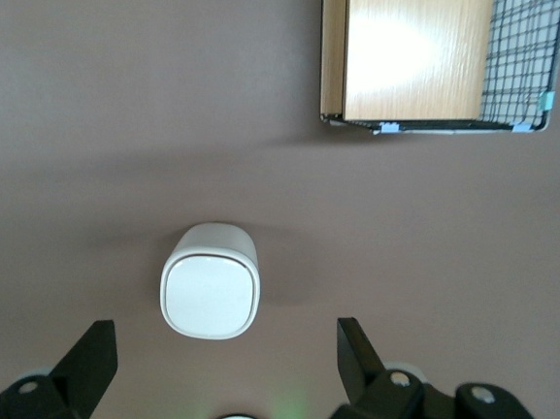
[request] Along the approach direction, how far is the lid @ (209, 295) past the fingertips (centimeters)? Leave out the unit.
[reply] 32.9
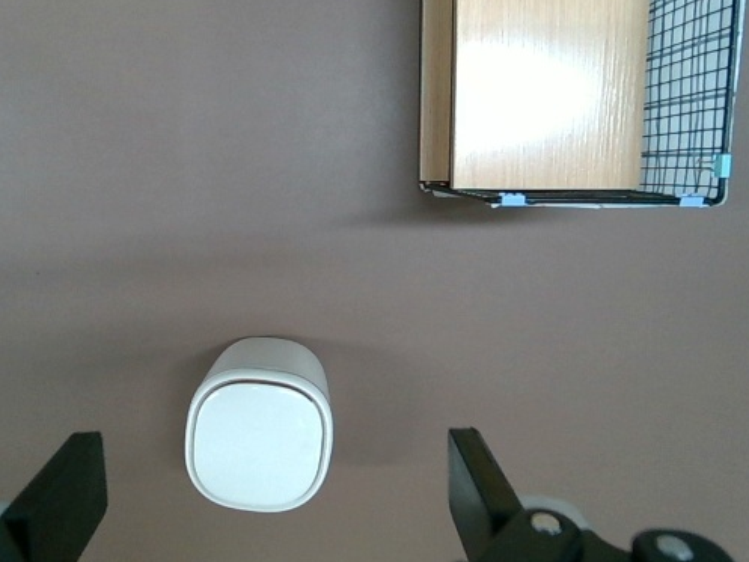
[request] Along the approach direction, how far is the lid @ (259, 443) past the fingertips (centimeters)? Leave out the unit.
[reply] 34.7
